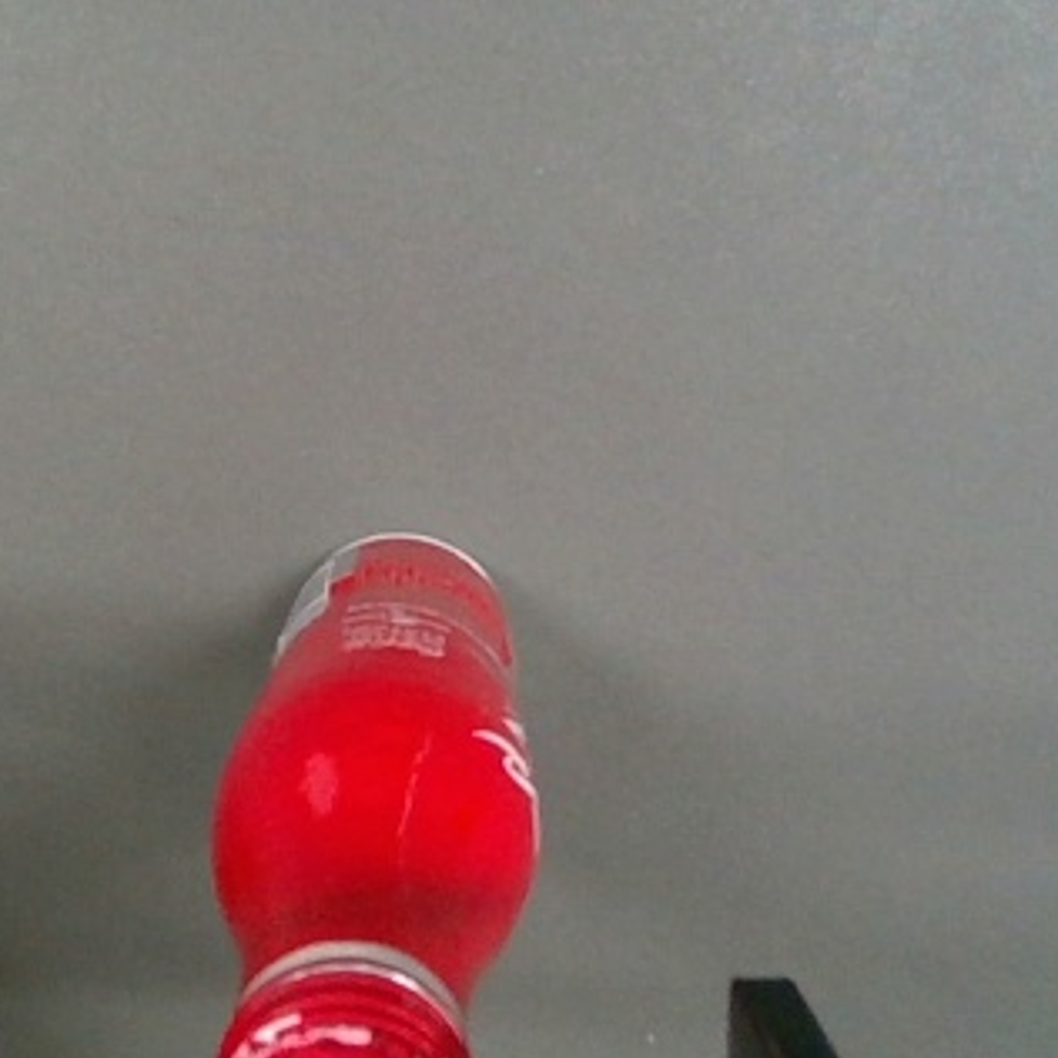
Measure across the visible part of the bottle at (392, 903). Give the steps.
Actual size ≈ 4.2 cm
Endpoints: (224, 900), (522, 907)
Size in pixels = √((522 - 224)² + (907 - 900)²) = 298 px
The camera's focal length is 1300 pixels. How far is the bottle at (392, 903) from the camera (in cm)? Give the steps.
Depth = focal length · actual size / size in pixels = 1300 · 4.2 / 298 = 18.3 cm
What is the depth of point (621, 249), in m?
0.290
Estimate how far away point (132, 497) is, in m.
0.302
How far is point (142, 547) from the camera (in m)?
0.305
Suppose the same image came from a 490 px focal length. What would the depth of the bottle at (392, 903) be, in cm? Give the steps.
Depth = focal length · actual size / size in pixels = 490 · 4.2 / 298 = 6.9 cm
